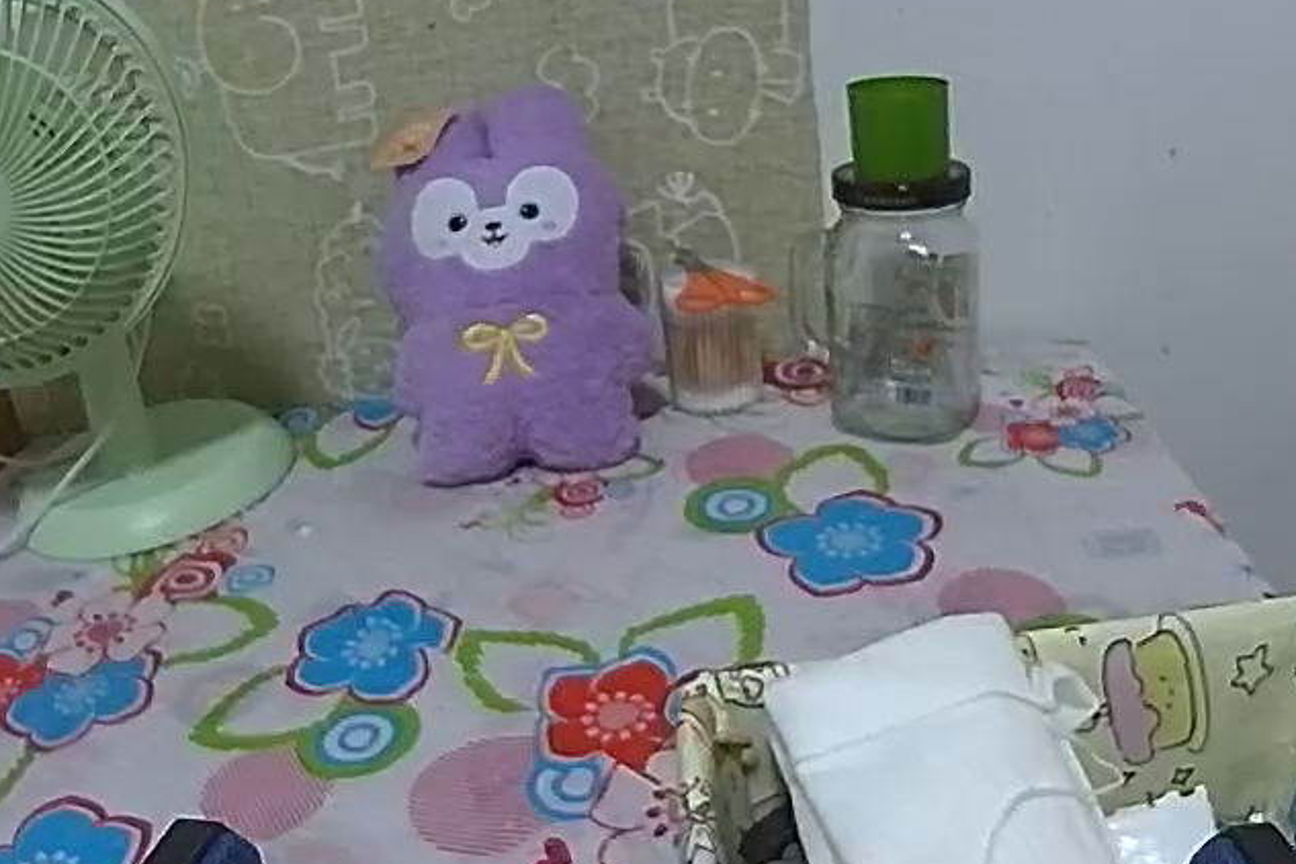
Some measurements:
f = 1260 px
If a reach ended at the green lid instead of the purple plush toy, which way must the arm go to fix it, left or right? Left.
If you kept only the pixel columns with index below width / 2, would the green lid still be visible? No.
